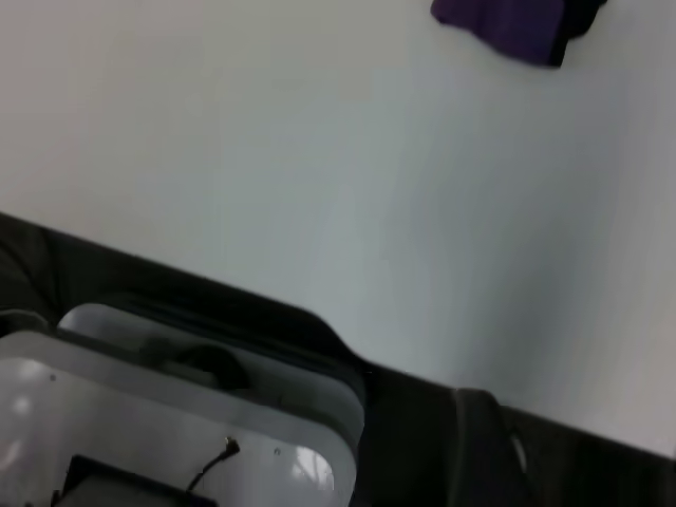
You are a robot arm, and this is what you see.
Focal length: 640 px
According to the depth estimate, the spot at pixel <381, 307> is 19.6 inches from the camera.
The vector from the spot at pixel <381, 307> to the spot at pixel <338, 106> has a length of 6.2 inches.
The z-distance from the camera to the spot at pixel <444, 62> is 18.5 inches.
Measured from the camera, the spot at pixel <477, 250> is 19.1 inches away.
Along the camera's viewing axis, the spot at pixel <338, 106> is 18.9 inches out.
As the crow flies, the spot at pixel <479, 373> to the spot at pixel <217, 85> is 11.7 inches.
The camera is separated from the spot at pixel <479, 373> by 19.5 inches.
